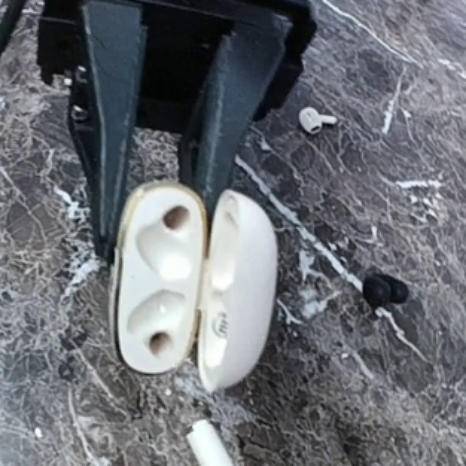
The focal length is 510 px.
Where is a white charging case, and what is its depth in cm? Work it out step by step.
Location: (188, 285)
Opposite edges: (113, 273), (274, 299)
Apparent size = sqrt((274 - 113)^2 + (299 - 273)^2) = 163 px
Physical size ≈ 4.3 cm
Distance = focal length * physical size / apparent size = 510 * 4.3 / 163 = 13.5 cm
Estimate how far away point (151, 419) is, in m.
0.224
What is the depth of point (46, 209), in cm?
28.9
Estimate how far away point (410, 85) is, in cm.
42.0
